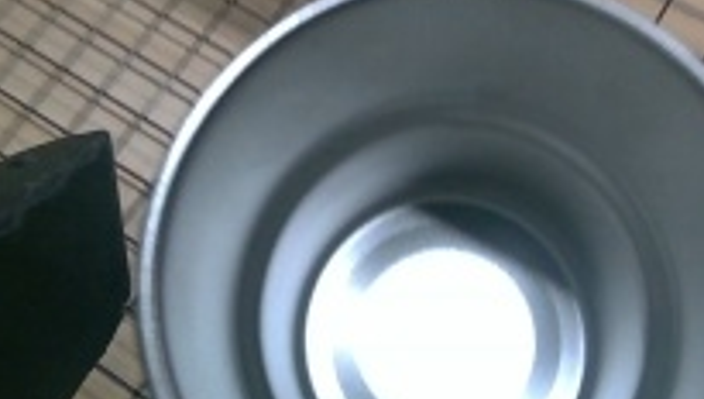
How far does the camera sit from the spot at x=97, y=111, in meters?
Approx. 0.200 m
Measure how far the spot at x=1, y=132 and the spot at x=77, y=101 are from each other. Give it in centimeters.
Approx. 2.0 cm
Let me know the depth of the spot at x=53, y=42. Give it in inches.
Approx. 8.1 in
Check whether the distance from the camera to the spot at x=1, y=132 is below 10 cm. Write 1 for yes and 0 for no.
0
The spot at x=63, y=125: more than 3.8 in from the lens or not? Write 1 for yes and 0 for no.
1
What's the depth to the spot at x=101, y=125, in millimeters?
Approx. 199 mm
